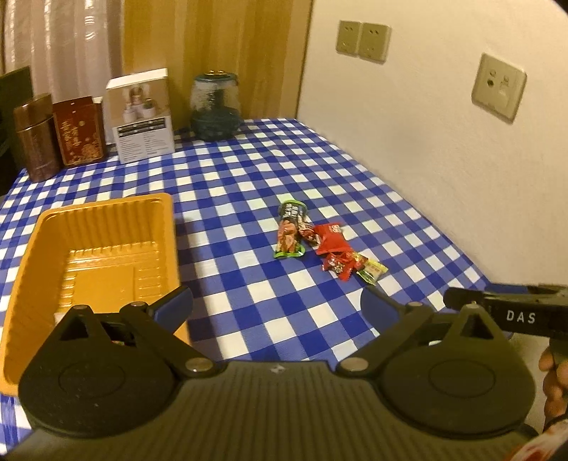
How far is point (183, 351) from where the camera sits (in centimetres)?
6.5

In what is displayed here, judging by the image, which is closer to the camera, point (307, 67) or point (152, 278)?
point (152, 278)

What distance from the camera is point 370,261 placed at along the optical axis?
36.0 centimetres

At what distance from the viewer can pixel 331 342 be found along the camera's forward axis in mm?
270

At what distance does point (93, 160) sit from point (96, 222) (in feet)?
0.99

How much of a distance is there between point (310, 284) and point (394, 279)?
0.414 feet

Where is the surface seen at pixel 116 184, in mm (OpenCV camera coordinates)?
(-323, -80, 463)

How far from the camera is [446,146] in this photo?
389 mm

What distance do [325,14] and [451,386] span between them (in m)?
0.81

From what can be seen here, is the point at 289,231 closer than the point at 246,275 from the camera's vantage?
No

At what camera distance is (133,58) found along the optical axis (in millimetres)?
488

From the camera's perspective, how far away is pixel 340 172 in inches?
22.26

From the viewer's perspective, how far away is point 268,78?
69.2 centimetres

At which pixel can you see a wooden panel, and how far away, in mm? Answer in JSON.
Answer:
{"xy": [213, 46], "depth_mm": 562}

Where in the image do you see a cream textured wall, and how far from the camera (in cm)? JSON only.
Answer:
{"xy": [426, 142], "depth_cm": 42.8}

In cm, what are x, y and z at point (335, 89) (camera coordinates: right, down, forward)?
(15.7, -35.6, 62.0)

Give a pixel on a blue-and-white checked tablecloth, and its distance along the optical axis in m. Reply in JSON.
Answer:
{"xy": [249, 170], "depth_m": 0.535}

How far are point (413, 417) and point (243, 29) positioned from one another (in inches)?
30.49

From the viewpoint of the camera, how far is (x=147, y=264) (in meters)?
0.33

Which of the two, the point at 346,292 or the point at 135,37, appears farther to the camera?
the point at 135,37
